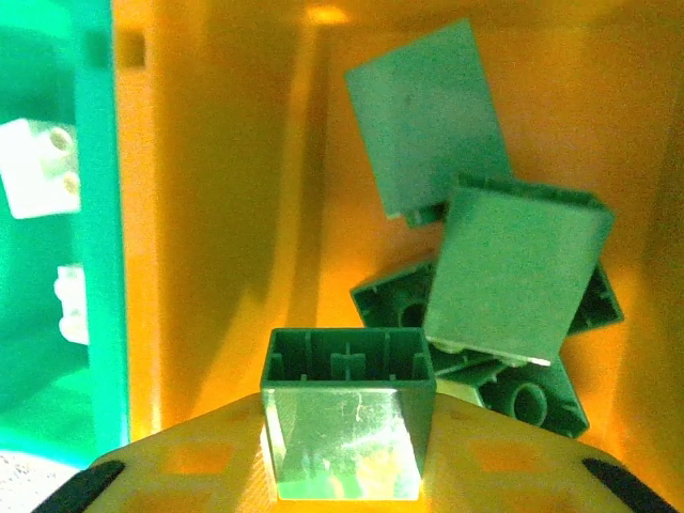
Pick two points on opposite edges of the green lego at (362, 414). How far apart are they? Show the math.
Real size ≈ 3.1 cm
Edges: (264, 414), (432, 414)
Apparent size = 432 - 264 = 168 px
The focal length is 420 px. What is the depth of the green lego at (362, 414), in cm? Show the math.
Depth = focal length × real size / apparent size = 420 × 3.1 / 168 = 7.8 cm
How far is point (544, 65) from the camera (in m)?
0.115
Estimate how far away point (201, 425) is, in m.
0.074
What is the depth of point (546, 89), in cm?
11.6
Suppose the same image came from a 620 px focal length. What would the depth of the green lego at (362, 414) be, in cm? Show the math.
Depth = focal length × real size / apparent size = 620 × 3.1 / 168 = 11.4 cm
